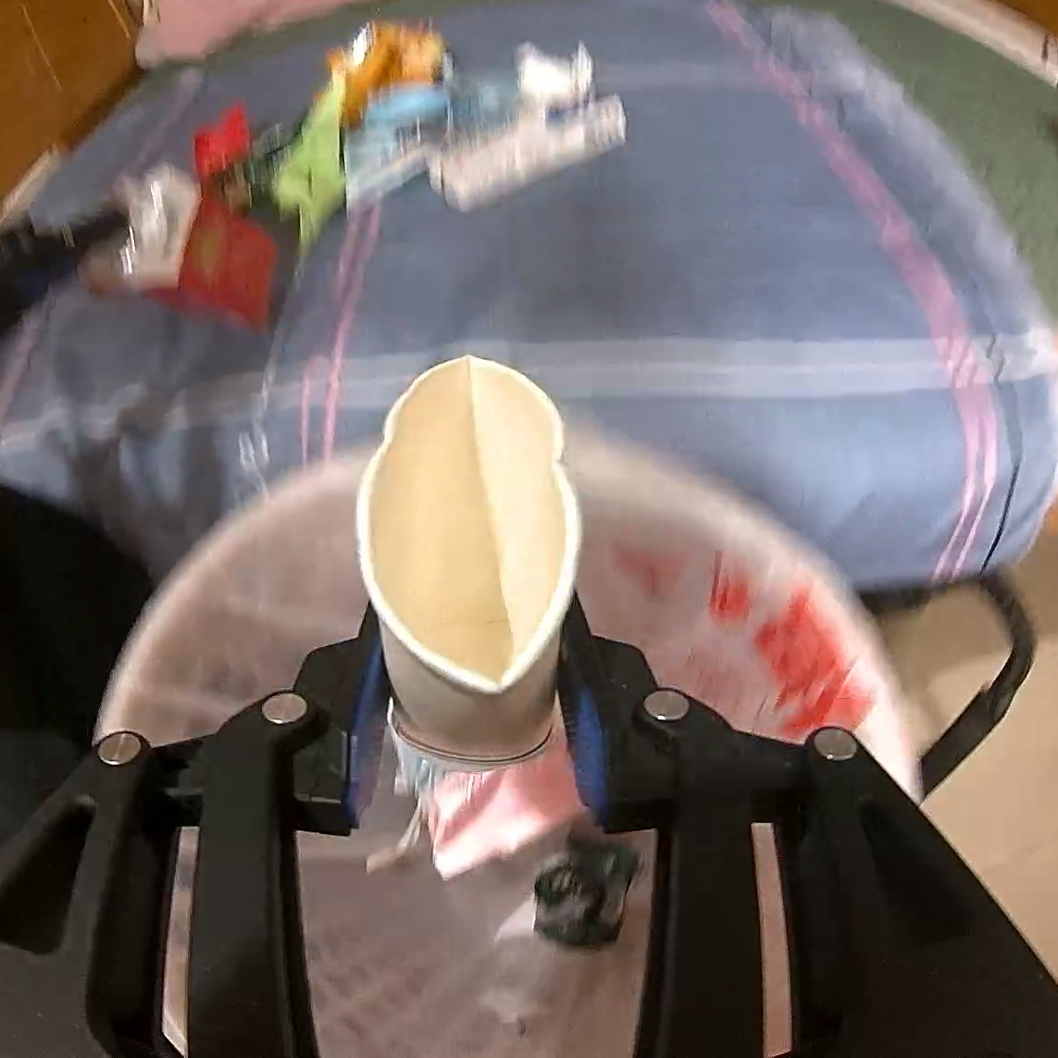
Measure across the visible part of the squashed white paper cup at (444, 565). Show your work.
Real span ≈ 3.3 cm
Edges: (361, 570), (577, 558)
Span in pixels = sqrt((577 - 361)^2 + (570 - 558)^2) = 216 px
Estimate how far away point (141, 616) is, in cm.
25.9
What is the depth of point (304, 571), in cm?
22.7
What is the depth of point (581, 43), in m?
0.43
